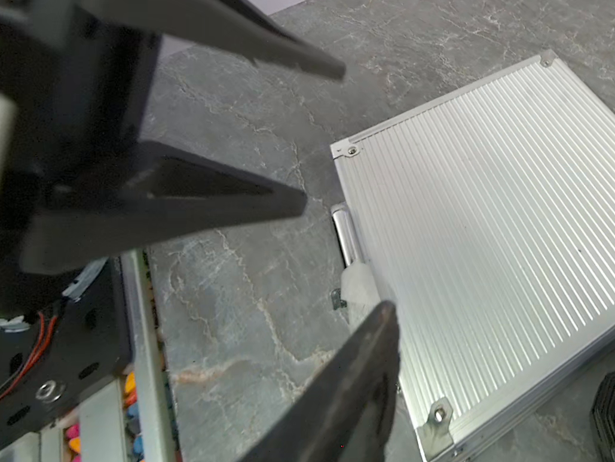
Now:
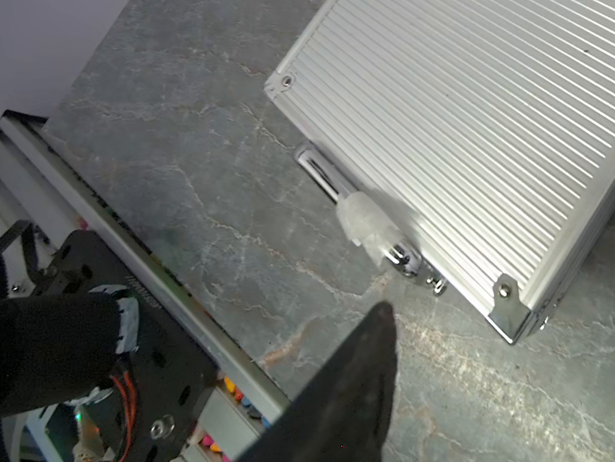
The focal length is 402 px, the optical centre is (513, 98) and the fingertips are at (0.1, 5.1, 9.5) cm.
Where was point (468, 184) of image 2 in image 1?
[448, 306]
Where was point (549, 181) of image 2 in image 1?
[512, 337]
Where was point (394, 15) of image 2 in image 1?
[454, 149]
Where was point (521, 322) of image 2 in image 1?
[439, 451]
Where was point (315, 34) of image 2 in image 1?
[390, 129]
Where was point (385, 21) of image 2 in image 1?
[445, 148]
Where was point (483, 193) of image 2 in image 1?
[457, 320]
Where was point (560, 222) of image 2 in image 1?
[507, 376]
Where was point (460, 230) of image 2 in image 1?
[426, 341]
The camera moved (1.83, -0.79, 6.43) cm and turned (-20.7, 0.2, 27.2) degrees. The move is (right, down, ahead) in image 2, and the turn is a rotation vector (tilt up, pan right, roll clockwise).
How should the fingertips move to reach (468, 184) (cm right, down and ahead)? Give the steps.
In image 1: (448, 306)
Lens distortion: small, but non-square pixels can throw off triangulation
Depth by eye: about 18.9 cm
Right of the camera: about -2.1 cm
Down from the camera: about 3.7 cm
Offset = (right, down, depth) - fingertips = (-2.1, 3.7, 18.9) - (0.1, 5.1, 9.5) = (-2.2, -1.4, 9.4) cm
Between the fingers? no
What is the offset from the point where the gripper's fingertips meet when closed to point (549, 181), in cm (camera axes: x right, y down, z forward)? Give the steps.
In image 1: (512, 337)
Lens distortion: small, but non-square pixels can throw off triangulation
Depth by eye: about 17.8 cm
Right of the camera: about 1.6 cm
Down from the camera: about 3.4 cm
Offset = (right, down, depth) - fingertips = (1.6, 3.4, 17.8) - (0.1, 5.1, 9.5) = (1.5, -1.7, 8.3) cm
Between the fingers? no
